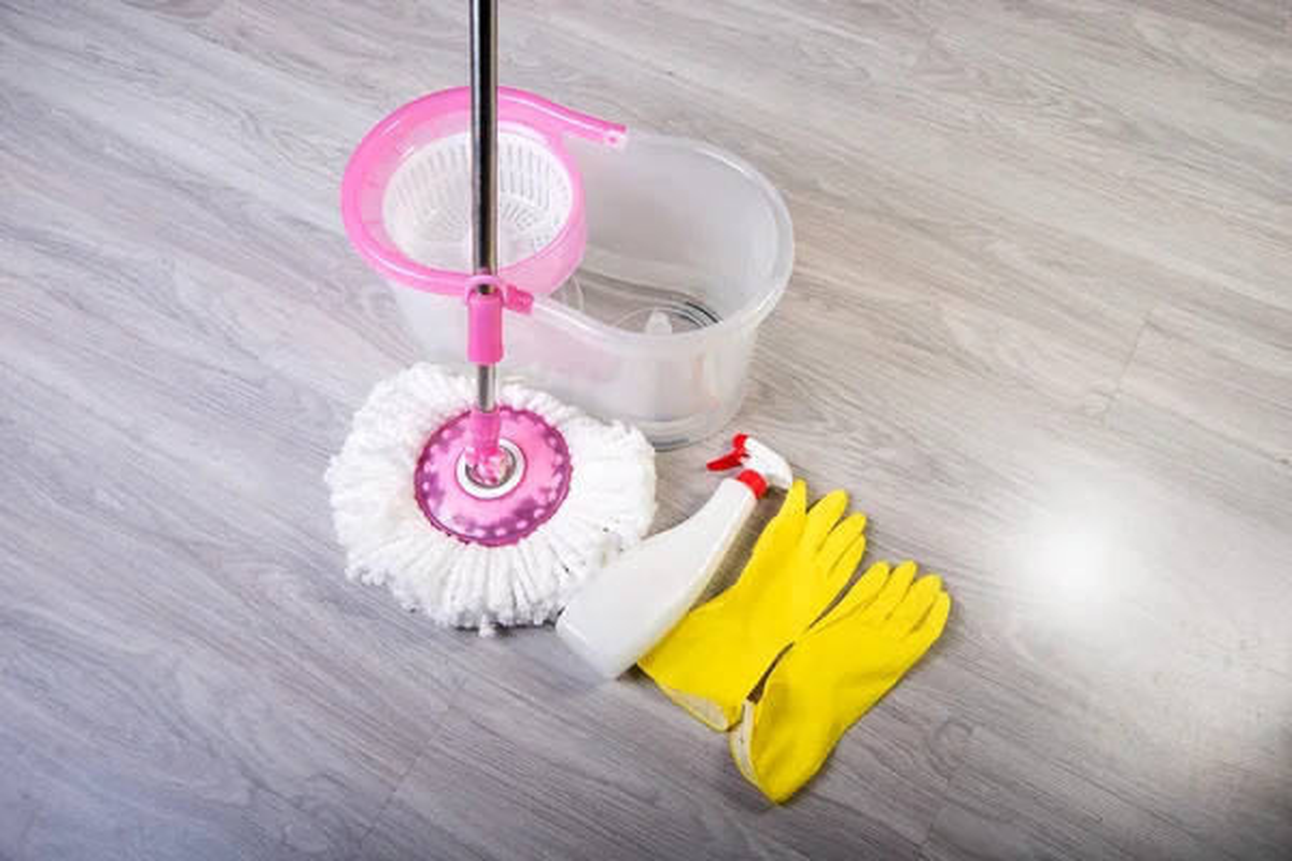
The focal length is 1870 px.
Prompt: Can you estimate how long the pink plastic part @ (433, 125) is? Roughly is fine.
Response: 0.3 metres

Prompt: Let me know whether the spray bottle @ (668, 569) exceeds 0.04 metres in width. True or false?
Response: true

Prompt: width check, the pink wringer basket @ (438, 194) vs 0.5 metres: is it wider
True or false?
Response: false

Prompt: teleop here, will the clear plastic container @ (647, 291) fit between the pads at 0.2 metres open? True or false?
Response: false

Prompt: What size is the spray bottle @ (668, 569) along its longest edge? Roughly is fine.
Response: 0.3 metres

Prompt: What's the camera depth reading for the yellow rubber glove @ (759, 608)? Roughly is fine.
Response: 1.8 metres

